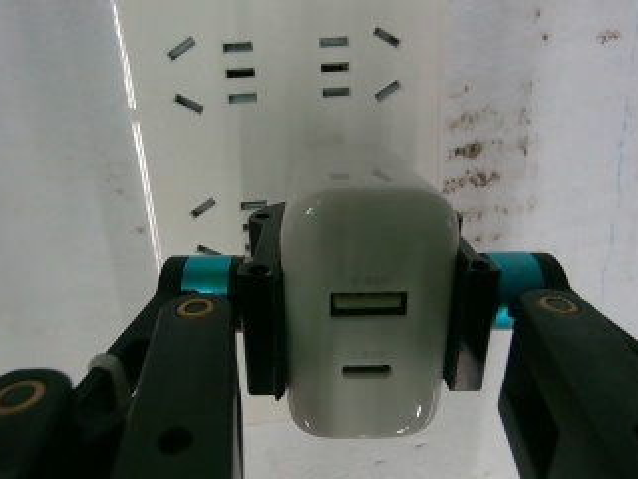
How far away does pixel (270,272) sit from the point where this was shot in cm? Digits only.
Answer:
8
What's the z-distance of the charger seen at (367,320) from the camera in cm? Digits only.
Answer:
8
How far is pixel (337,184) from me, looking through this camera in cm? Digits only.
Answer:
8
Along the viewing direction, how far away is pixel (561,298) in cm? Digits only.
Answer:
8
Camera distance of pixel (559,84) in cm? Digits only.
Answer:
15
I'm checking: pixel (110,392) further than 10 centimetres from the camera? Reply YES or NO.
Answer:
NO
